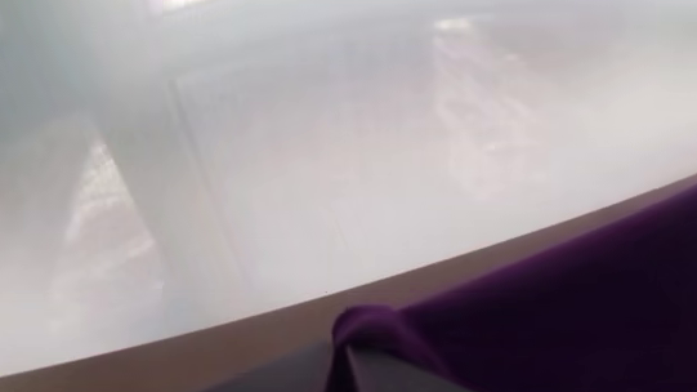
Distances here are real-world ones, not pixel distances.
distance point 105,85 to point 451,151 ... 33 cm
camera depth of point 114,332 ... 46 cm
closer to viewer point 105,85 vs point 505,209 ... Point 105,85
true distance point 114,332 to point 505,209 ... 49 cm
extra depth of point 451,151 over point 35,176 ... 11 cm
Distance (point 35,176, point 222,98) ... 20 cm
